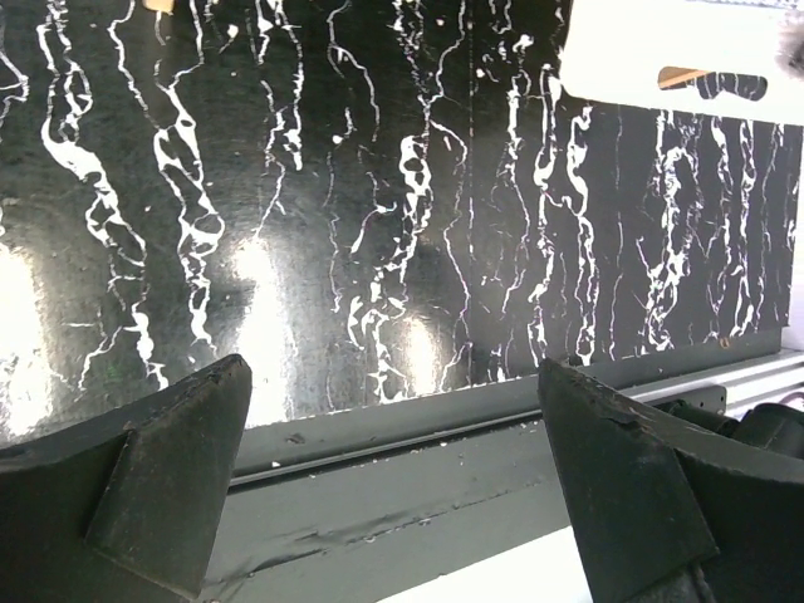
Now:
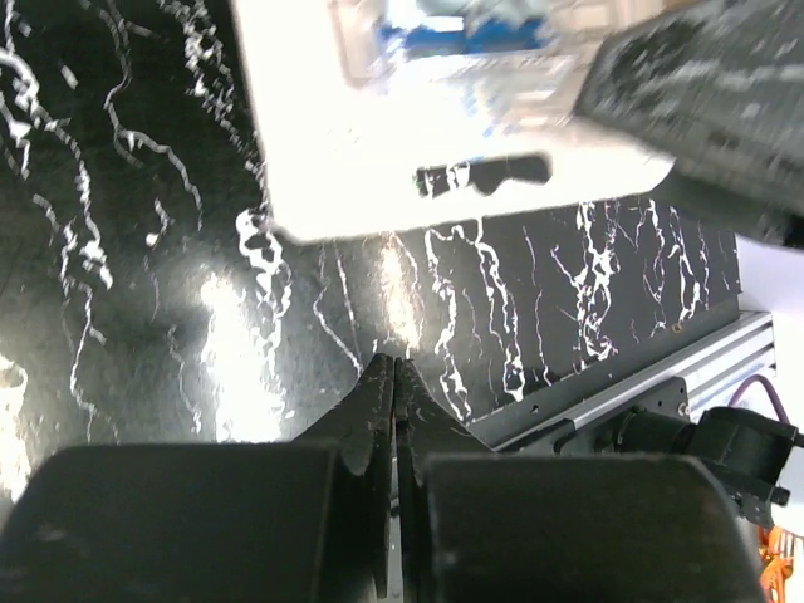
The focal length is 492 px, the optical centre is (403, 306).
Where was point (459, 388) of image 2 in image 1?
[540, 339]
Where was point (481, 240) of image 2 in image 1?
[584, 214]
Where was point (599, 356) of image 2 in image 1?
[658, 346]
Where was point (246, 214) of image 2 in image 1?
[410, 139]
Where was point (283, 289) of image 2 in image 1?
[424, 210]
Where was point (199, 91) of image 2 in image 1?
[397, 27]
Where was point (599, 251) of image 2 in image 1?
[676, 253]
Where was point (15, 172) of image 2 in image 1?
[254, 57]
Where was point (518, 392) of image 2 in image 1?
[586, 358]
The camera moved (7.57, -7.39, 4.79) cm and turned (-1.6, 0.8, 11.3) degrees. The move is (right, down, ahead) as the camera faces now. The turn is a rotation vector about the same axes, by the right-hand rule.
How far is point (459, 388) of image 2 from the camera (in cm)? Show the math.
In image 1: (540, 339)
Lens distortion: small
With the camera's turn undone = (540, 339) rotated by (1.6, -0.8, -11.3) degrees = (535, 299)
Shift in y = 299 − 388 = -89 px
Pixels from centre = 299 − 306 = -7 px
Depth = (focal length × move down − pixels from centre × move ahead) / shift = (492 × (-7.39) − (-7) × 4.79) / (-89) = (-3635.88 − (-33.53)) / (-89) = -3602.35 / (-89) = 40.5 cm
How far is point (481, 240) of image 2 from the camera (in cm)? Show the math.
In image 1: (584, 214)
Lens distortion: small
With the camera's turn undone = (584, 214) rotated by (1.6, -0.8, -11.3) degrees = (555, 167)
Shift in x = 555 − 481 = 74 px
Pixels from centre = 555 − 403 = 152 px
Depth = (focal length × move right − pixels from centre × move ahead) / shift = (492 × 7.57 − 152 × 4.79) / 74 = (3724.44 − 728.08) / 74 = 2996.36 / 74 = 40.5 cm
